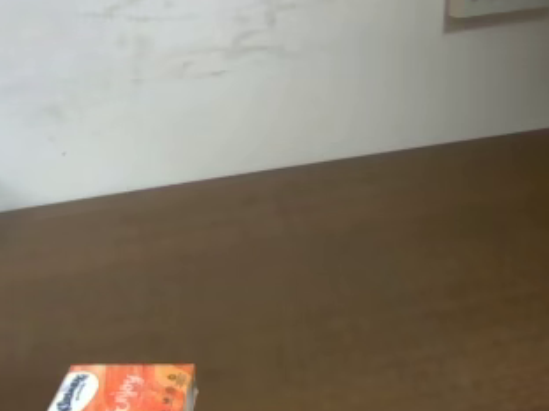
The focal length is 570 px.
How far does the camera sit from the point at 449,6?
0.608 m

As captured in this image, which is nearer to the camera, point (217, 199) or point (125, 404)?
point (125, 404)

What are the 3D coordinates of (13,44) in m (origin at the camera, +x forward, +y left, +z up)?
(0.542, 0.249, 0.153)

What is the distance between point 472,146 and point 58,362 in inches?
19.92

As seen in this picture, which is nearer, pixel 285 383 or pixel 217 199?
pixel 285 383

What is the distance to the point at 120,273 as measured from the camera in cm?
47.7

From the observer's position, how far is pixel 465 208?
20.89 inches

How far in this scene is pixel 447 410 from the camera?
31.5cm

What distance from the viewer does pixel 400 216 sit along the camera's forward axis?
52.6 cm

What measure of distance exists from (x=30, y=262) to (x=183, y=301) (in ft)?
0.549

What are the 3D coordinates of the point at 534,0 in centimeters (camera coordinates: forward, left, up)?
(62.4, -27.9, 22.0)

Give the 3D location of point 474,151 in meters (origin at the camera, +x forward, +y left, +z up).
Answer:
(0.653, -0.226, 0.060)

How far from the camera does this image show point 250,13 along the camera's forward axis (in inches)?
22.61

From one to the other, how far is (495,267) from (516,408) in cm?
14.6

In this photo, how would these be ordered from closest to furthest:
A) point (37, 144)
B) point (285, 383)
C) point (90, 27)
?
point (285, 383) → point (90, 27) → point (37, 144)

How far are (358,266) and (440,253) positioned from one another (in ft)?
0.226

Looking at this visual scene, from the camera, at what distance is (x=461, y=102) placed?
66.6 centimetres

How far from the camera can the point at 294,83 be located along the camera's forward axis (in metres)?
0.615

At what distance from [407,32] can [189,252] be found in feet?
1.093

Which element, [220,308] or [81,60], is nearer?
[220,308]

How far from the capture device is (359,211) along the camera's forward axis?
0.543 meters

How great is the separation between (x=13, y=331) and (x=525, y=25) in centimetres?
59.7

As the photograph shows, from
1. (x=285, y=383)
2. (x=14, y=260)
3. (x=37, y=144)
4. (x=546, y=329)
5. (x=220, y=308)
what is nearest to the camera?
(x=285, y=383)
